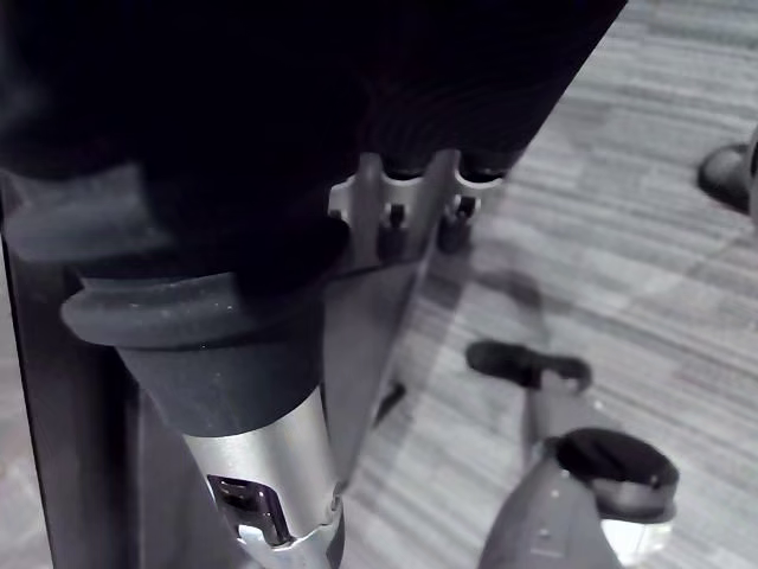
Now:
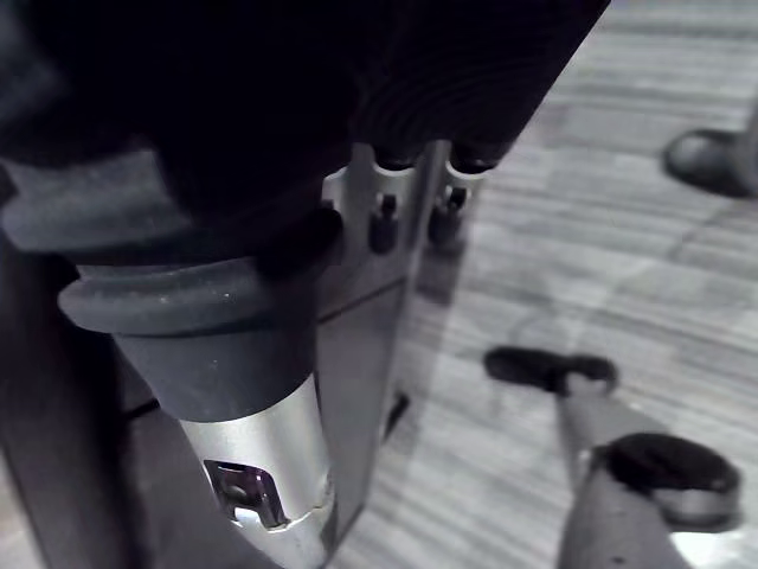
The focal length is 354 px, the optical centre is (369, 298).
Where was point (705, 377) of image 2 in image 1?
[706, 397]
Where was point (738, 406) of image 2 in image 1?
[734, 429]
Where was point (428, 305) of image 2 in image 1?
[435, 295]
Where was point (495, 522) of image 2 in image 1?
[475, 516]
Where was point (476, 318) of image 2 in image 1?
[483, 313]
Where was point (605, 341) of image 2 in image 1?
[611, 351]
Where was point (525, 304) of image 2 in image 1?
[534, 304]
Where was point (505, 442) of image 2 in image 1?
[495, 440]
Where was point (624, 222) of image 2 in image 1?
[648, 232]
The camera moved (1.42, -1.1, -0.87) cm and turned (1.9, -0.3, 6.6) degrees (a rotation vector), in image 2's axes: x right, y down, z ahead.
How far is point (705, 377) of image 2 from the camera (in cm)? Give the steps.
Match in image 1: (706, 397)
Lens distortion: small
Without the rotation = (706, 397) rotated by (-1.9, 0.3, -6.6) degrees = (722, 370)
Disparity in x = 722 - 705 = 17 px
Pixels from centre = 722 - 369 = 353 px
Depth = (focal length × move right - pixels from centre × move ahead) / disparity = (354 × 1.42 - 353 × (-0.87)) / 17 = (502.68 - (-307.11)) / 17 = 809.79 / 17 = 47.6 cm
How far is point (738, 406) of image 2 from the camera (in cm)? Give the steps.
Match in image 1: (734, 429)
Lens distortion: too large to triangulate
Estimated depth ≈ 45.8 cm
